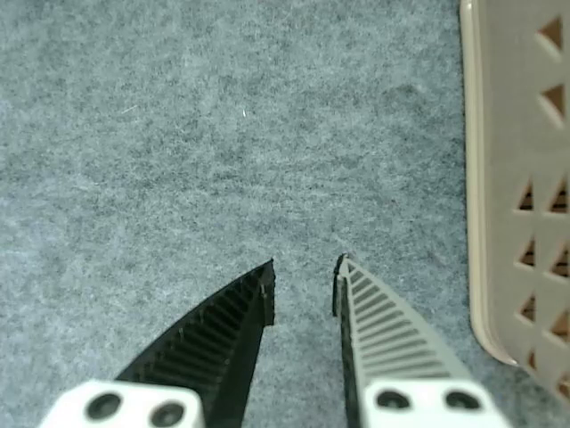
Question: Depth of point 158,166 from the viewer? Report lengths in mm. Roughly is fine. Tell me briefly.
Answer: The distance from the camera to point 158,166 is 155 mm.

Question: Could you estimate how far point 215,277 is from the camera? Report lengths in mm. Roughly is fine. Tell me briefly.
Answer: The distance between the lens and point 215,277 is 154 mm.

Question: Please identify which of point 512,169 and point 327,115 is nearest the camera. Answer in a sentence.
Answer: Out of point 512,169 and point 327,115, closest to the camera is point 512,169.

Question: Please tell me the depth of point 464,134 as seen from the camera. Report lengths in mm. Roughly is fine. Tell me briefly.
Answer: The picture puts point 464,134 at a depth of 152 mm.

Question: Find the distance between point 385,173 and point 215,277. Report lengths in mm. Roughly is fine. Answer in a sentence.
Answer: The vector from point 385,173 to point 215,277 has a length of 76 mm.

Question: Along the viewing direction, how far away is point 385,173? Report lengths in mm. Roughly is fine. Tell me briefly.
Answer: Point 385,173 has a depth from the camera of 153 mm.

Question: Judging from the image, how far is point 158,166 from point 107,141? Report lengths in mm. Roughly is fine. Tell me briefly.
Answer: The straight-line distance between point 158,166 and point 107,141 is 22 mm.

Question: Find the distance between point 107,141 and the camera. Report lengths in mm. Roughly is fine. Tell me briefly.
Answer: The scene depth at point 107,141 is 156 mm.

